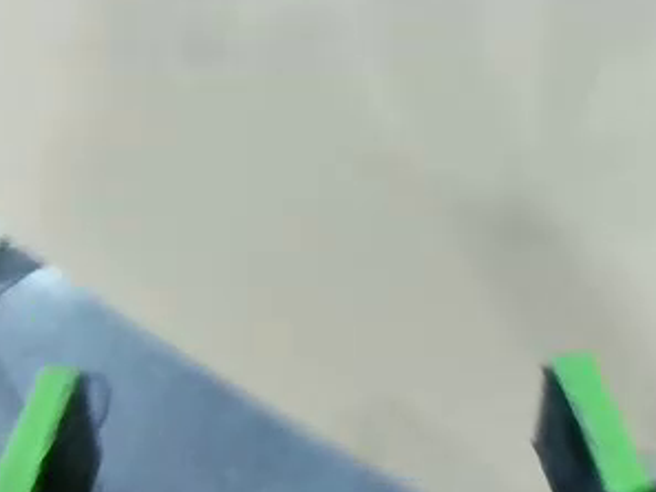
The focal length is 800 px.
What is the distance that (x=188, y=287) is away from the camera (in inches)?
8.70

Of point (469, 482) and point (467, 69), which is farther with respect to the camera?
point (469, 482)

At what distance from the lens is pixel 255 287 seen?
0.712 ft

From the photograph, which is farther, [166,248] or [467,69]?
[166,248]

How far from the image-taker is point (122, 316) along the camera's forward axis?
0.227 metres

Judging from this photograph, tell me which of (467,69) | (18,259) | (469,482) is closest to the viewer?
(467,69)

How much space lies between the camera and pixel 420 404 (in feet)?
0.708

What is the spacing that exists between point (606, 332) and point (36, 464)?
14.8 centimetres

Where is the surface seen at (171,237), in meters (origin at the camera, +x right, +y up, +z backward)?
(-0.043, 0.002, -0.218)

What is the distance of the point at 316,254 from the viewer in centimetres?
21.1

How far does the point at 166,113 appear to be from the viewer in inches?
8.31

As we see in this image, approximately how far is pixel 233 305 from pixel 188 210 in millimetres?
29

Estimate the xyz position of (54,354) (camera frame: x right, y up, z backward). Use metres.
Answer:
(-0.455, -0.187, -1.281)

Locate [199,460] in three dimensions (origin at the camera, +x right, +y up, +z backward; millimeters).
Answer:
(-208, -355, -1276)

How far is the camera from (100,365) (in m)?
1.271

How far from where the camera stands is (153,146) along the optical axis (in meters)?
0.214

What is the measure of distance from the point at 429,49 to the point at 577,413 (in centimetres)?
10.9

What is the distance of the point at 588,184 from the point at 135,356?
114.3cm

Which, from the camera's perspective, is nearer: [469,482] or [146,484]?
[469,482]

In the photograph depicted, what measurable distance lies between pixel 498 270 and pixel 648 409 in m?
0.058

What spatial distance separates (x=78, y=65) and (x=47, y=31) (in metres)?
0.014

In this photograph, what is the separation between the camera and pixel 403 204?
0.670 feet

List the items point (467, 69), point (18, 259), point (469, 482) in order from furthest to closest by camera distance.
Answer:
point (18, 259)
point (469, 482)
point (467, 69)
